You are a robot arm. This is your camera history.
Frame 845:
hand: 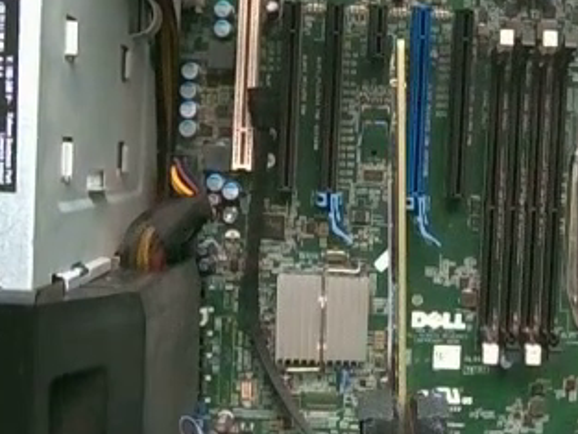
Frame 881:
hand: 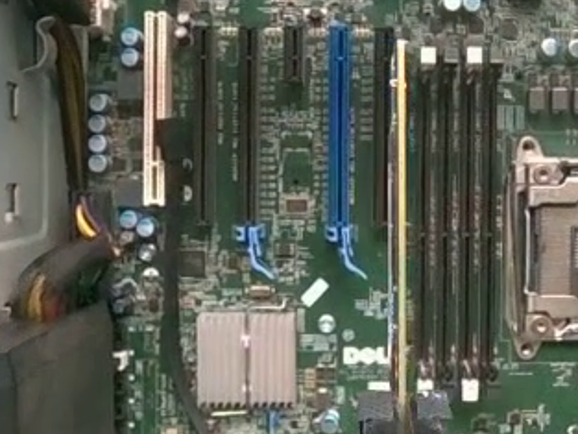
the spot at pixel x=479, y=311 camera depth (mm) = 334
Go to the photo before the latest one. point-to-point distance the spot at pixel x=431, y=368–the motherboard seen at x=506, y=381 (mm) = 38
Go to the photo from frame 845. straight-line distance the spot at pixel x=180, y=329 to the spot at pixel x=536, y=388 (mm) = 180
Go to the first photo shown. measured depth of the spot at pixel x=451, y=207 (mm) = 352
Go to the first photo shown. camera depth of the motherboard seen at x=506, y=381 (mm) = 356
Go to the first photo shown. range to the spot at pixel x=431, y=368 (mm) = 358
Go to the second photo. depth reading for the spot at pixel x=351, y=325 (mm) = 341
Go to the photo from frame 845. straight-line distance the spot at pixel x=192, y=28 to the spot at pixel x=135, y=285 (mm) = 149
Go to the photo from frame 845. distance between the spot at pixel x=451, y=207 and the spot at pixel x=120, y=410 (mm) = 185
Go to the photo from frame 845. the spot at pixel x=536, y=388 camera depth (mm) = 355
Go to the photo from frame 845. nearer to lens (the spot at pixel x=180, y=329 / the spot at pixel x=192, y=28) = spot at pixel x=180, y=329
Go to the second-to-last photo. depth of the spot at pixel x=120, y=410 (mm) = 241
